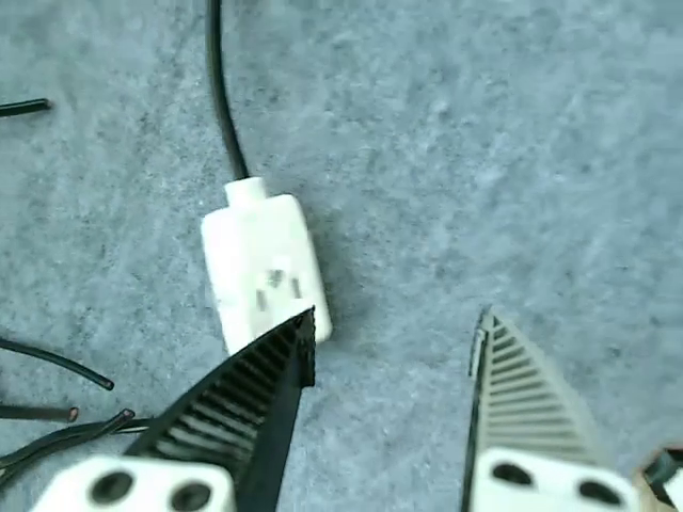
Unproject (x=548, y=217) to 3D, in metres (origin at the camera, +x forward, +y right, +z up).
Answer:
(0.149, 0.064, 0.013)

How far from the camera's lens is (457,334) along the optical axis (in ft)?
0.545

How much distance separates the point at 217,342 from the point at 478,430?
0.400ft

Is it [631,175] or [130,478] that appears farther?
[631,175]

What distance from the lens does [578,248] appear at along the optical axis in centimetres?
15.0

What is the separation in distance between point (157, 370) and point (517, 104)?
0.162 metres

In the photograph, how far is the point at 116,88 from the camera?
6.29 inches

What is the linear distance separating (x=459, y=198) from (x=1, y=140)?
0.163 m

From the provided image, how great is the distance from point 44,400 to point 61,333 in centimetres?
3.7

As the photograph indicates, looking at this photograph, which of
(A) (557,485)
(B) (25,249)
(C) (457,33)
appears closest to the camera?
(A) (557,485)

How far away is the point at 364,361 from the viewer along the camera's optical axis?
0.175 metres

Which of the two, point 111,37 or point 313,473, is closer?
point 111,37

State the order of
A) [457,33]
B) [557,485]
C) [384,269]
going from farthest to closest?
[384,269], [457,33], [557,485]

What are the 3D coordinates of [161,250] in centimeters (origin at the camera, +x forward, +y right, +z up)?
(17.5, -6.5, 0.3)

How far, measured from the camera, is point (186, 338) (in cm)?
18.5

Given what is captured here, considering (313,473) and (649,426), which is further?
(313,473)

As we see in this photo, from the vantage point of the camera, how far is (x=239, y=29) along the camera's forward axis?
148 mm

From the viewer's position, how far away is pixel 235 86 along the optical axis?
15.3cm

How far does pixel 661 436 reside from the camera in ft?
0.543

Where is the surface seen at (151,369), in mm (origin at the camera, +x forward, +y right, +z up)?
(193, -76, -45)

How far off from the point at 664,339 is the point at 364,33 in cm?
13.4

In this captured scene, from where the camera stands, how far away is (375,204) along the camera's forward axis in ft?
0.515

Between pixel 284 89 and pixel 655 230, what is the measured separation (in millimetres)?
121
